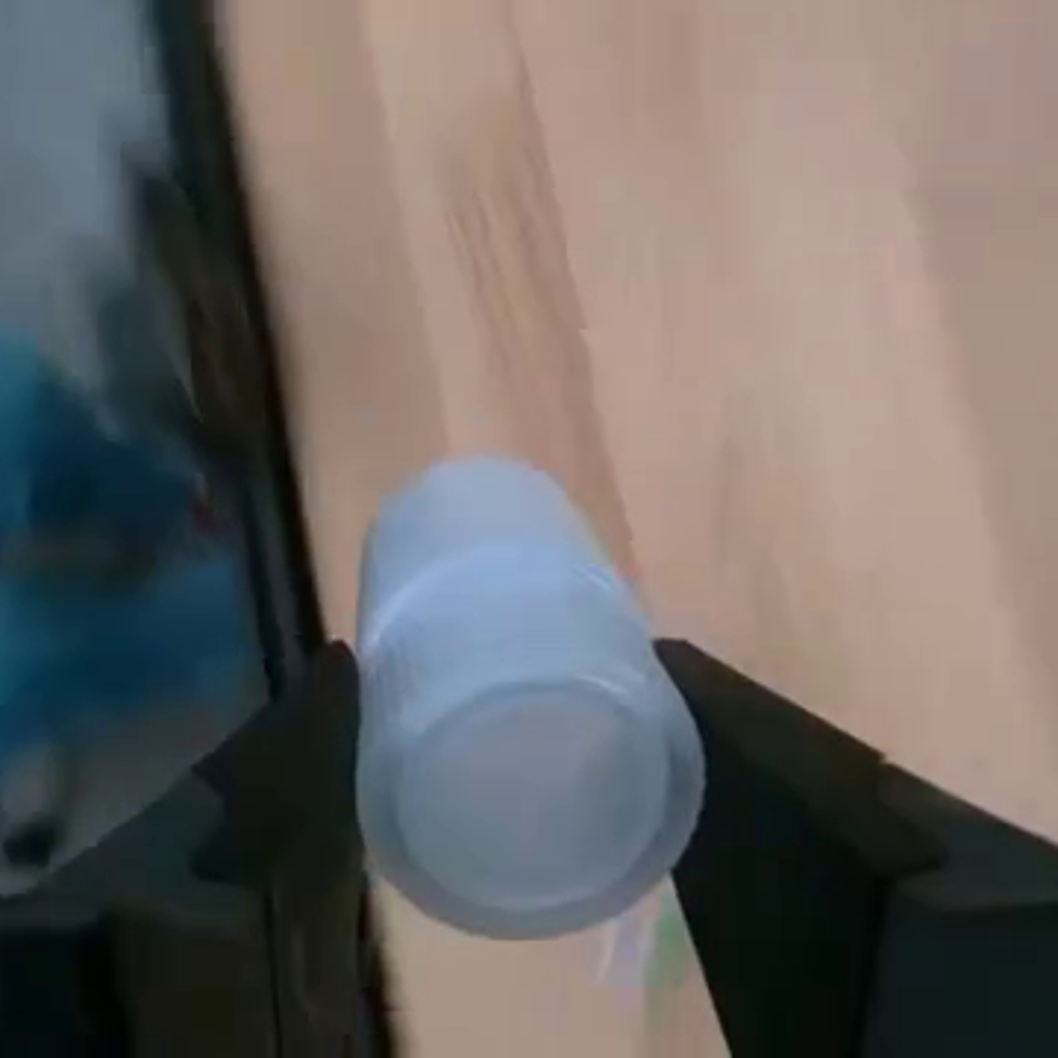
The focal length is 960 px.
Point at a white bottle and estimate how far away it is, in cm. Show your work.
Pixel: (533, 765)
Edges: (362, 697), (680, 697)
Size in pixels = 680 - 362 = 318 px
Actual size ~ 2.9 cm
Distance = focal length * actual size / size in pixels = 960 * 2.9 / 318 = 8.8 cm
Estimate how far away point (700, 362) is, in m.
0.276
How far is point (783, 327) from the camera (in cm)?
27.1
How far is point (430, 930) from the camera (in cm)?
28.7
